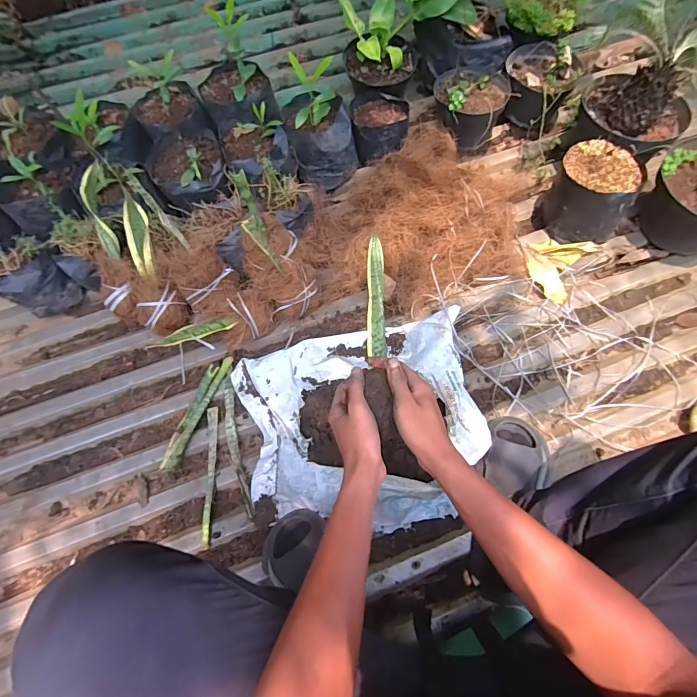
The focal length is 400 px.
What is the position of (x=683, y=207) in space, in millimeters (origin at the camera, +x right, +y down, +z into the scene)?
(641, -271, 723)

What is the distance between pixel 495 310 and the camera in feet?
2.730

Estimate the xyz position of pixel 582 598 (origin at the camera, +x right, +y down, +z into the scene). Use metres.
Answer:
(0.205, 0.218, 0.352)

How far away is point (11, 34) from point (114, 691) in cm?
165.9

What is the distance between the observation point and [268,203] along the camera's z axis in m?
0.828

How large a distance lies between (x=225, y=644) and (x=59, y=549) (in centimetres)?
57.5

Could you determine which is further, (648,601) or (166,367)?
(166,367)

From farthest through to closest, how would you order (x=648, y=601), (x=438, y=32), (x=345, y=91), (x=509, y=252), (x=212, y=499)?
(x=345, y=91), (x=438, y=32), (x=509, y=252), (x=212, y=499), (x=648, y=601)

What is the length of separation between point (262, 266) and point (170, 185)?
0.270 meters

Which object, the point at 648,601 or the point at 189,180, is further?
the point at 189,180

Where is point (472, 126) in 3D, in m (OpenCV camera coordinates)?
(0.279, -0.496, 0.859)

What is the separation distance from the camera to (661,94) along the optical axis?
28.22 inches

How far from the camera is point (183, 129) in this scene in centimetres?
84.2

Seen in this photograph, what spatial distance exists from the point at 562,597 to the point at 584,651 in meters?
0.039

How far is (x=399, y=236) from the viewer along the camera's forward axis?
30.82 inches

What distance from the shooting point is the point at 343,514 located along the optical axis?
40.6 centimetres

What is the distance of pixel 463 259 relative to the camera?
2.574ft

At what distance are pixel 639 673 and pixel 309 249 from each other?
2.494ft

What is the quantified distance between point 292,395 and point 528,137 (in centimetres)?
80.7

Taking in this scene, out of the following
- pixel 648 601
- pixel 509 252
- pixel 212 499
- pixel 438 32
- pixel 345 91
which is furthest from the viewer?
pixel 345 91

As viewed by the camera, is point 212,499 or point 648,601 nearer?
point 648,601

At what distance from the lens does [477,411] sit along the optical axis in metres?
0.721

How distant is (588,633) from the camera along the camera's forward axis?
0.341m
